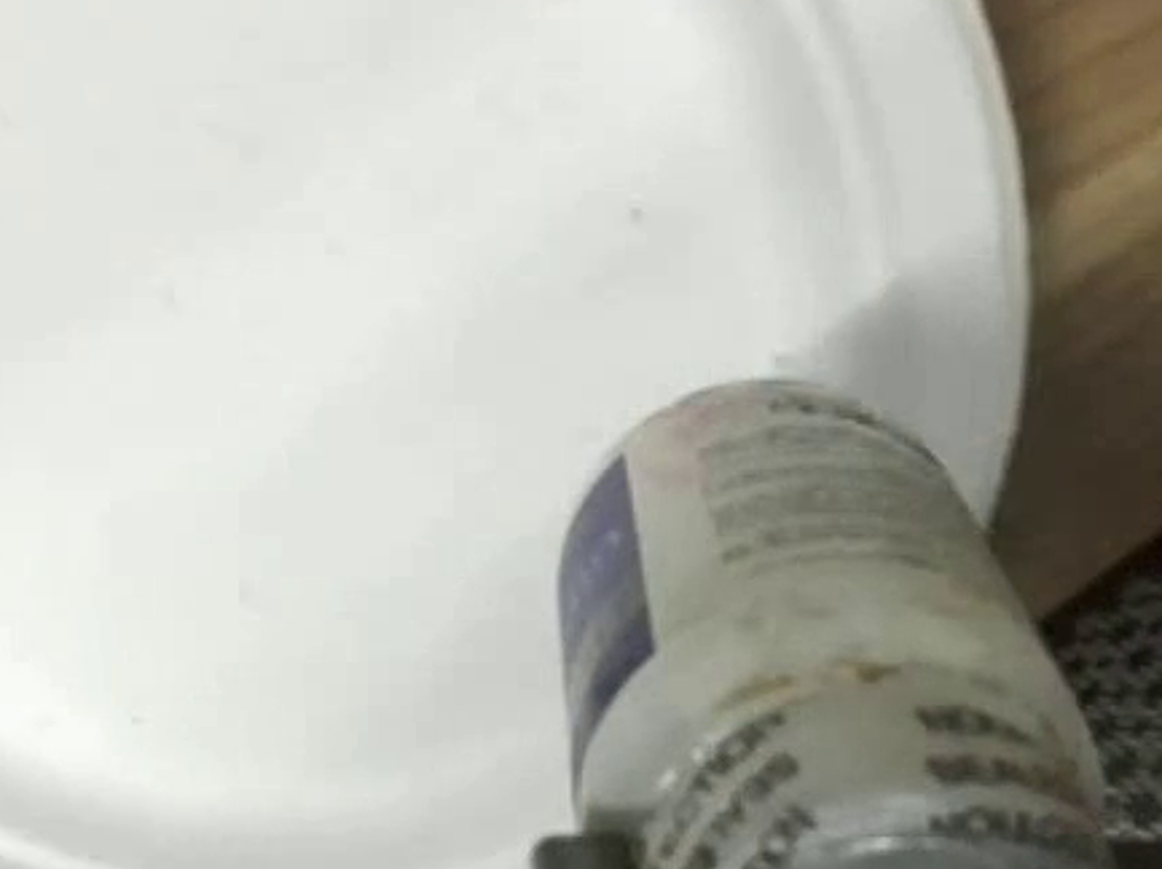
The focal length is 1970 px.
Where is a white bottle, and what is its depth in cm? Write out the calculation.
Location: (835, 580)
Edge pixels: (639, 845), (1076, 706)
Span in the image = sqrt((1076 - 639)^2 + (845 - 706)^2) = 459 px
Physical span: about 3.8 cm
Depth = focal length * physical span / span in the image = 1970 * 3.8 / 459 = 16.3 cm
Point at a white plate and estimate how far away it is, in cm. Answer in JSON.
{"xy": [122, 258], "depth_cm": 27.9}
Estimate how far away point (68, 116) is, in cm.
27.0
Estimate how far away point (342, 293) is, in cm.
27.9
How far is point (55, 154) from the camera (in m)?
0.273
